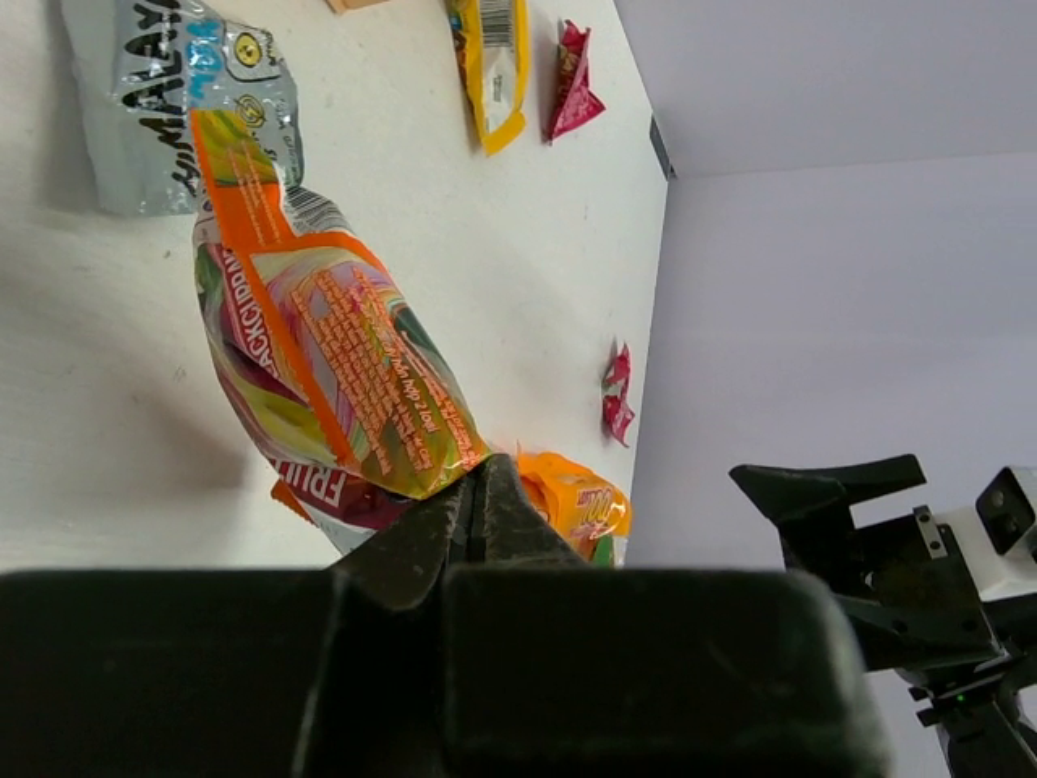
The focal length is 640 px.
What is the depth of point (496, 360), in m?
0.471
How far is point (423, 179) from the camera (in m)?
0.375
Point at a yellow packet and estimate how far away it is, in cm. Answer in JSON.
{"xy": [491, 28], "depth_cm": 38.8}
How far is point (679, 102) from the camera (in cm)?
78.2
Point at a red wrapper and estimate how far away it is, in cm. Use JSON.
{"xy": [618, 414], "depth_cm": 69.9}
